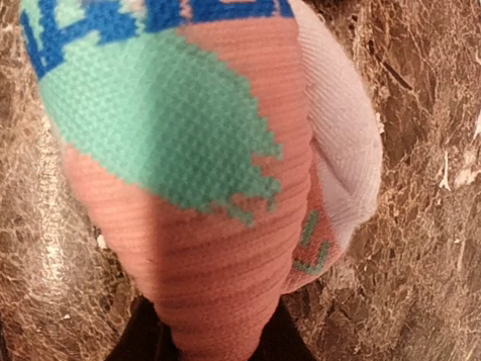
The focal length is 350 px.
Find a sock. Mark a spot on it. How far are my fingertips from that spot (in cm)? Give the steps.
Where the fingertips would meet: pixel (210, 273), depth ≈ 8.1 cm
Sock: pixel (161, 30), depth ≈ 4.3 cm
Ahead = object depth − fingertip depth = 4.3 − 8.1 = -3.8 cm
Right of the fingertips ≈ -0.7 cm
Down from the fingertips ≈ -4.5 cm
Total distance = √(ahead² + right² + down²) = √((-3.8)² + (-0.7)² + (-4.5)²) = 5.9 cm
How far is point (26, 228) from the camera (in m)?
0.102
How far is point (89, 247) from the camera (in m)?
0.106
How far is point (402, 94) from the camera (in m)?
0.116
